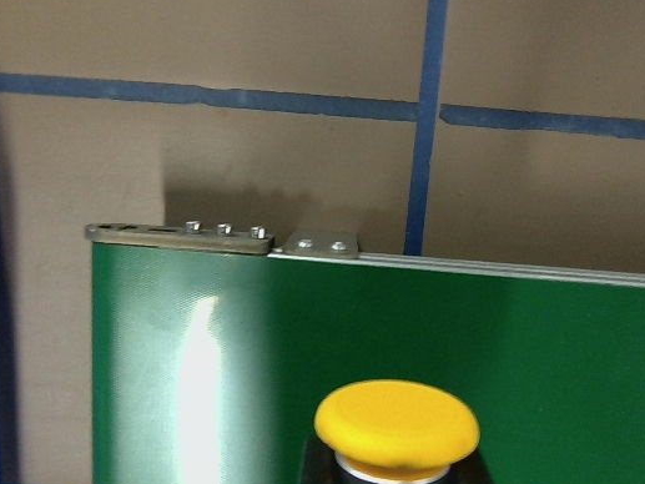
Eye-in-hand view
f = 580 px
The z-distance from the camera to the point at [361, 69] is 0.306 metres.
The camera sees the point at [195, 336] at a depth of 0.262 metres.
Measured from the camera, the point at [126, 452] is 0.273 metres away.
